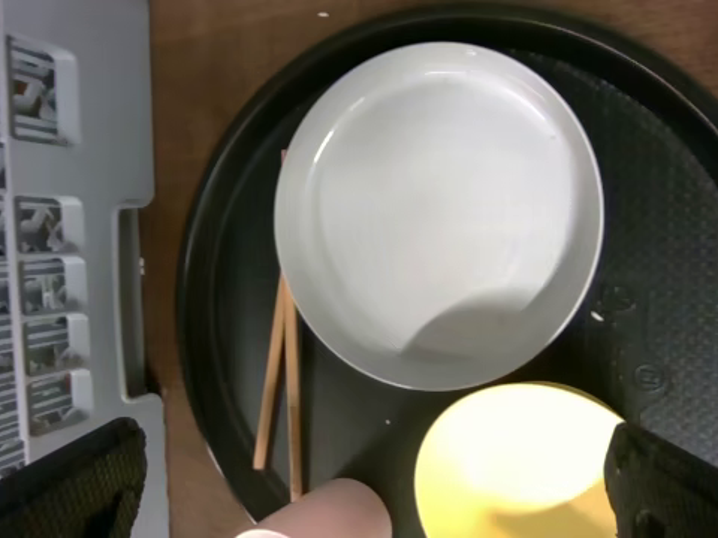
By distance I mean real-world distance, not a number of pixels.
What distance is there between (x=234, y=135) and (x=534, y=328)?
22.4cm

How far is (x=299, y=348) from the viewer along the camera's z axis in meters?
0.327

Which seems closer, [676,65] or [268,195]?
[676,65]

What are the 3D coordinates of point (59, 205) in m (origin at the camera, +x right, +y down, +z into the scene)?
(-0.201, -0.043, 0.329)

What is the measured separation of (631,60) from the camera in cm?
21.2

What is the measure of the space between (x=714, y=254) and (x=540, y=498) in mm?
153

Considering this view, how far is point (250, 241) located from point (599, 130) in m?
0.228

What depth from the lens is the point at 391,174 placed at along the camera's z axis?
288 millimetres

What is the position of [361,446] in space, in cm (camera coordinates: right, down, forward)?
(0.2, 11.4, 31.3)

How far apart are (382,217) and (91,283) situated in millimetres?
213

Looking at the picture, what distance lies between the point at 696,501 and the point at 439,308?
0.213 m

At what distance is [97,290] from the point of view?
1.145 ft

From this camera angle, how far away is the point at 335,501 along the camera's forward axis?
0.287 metres

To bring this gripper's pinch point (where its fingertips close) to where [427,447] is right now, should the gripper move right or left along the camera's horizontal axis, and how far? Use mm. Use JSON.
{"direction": "right", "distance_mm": 32}

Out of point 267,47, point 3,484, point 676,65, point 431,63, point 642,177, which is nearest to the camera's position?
point 3,484

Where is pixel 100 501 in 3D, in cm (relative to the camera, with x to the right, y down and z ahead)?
(-4.3, 3.9, 8.2)

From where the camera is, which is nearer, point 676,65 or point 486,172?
point 676,65

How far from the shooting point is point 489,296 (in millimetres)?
267

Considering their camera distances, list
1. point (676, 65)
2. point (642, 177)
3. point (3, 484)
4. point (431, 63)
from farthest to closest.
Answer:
point (431, 63)
point (642, 177)
point (676, 65)
point (3, 484)

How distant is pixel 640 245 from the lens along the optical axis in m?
0.232

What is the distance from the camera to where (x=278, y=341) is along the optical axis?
332 mm

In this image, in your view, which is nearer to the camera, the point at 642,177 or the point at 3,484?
the point at 3,484

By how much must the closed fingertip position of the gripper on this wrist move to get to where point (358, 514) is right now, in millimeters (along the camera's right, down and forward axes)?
(-3, 110, 190)

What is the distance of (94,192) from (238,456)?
21.4 centimetres

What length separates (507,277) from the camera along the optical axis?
0.261 metres

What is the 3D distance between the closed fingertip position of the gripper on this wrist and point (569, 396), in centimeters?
15.7

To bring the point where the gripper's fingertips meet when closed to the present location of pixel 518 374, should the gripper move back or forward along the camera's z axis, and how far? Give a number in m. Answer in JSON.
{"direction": "forward", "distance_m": 0.170}
